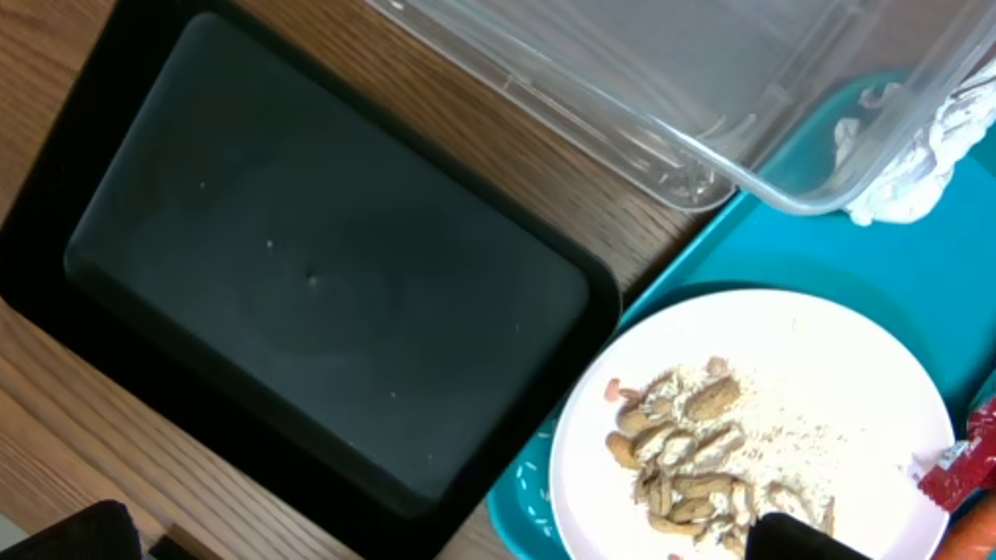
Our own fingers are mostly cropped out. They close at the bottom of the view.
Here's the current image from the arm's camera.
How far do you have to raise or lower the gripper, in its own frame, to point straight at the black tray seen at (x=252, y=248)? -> Down: 4.6 cm
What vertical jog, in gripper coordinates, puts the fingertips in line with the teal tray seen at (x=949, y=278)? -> Down: 4.5 cm
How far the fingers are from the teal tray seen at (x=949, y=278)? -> 31.9 cm
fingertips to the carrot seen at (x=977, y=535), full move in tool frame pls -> Right: 25.5 cm, down: 15.6 cm, forward: 15.3 cm
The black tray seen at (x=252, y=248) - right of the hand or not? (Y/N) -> N
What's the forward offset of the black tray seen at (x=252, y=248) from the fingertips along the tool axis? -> 24.7 cm
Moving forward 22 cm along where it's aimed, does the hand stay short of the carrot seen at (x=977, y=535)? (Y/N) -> N
